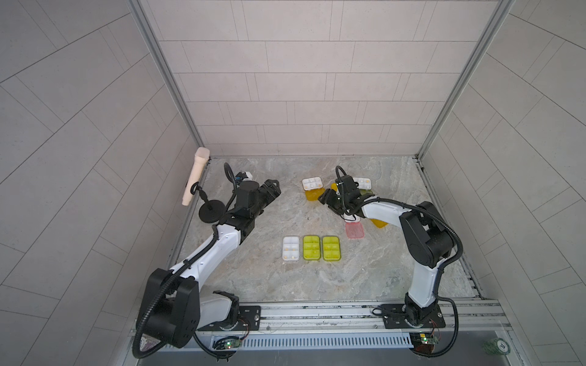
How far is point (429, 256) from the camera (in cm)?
49.7
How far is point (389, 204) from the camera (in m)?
0.625
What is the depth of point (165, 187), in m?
0.893
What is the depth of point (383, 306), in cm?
77.5
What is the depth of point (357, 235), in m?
0.939
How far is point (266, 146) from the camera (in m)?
1.209
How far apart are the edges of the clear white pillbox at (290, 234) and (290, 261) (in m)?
0.105
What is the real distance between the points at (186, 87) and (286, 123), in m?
0.458
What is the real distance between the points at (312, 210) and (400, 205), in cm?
47.9
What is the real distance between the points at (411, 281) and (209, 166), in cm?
106.4
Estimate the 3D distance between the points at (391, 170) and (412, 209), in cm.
66.1
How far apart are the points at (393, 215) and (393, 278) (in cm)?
36.8
